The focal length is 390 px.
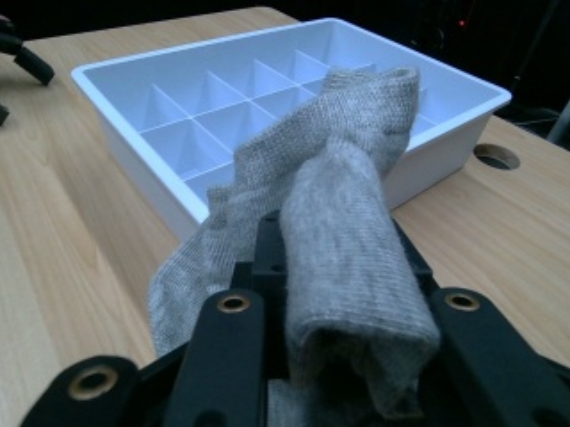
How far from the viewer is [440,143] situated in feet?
1.020

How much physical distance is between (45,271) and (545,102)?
2227 millimetres

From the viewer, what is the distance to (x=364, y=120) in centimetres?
10.5

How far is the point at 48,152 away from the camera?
372 millimetres

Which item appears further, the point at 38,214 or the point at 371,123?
the point at 38,214

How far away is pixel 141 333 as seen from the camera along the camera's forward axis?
242 mm

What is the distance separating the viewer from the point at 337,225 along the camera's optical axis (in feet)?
0.248

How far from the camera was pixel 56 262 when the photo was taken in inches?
10.94

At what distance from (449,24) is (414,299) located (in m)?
2.089

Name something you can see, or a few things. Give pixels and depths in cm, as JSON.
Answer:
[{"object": "tray", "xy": [451, 150], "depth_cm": 33.7}, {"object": "sock", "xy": [342, 221], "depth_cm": 7.6}]

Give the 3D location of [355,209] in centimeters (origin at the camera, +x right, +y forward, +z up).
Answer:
(1.4, 7.8, 0.1)

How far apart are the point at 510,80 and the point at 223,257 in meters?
2.196

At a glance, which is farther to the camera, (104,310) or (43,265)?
(43,265)

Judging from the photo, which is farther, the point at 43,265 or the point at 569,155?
the point at 569,155

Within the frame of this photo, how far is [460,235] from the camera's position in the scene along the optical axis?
320 millimetres

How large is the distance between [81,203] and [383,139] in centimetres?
29.3

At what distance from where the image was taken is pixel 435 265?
11.59 inches

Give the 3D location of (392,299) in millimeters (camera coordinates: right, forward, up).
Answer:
(18, 63, -14)
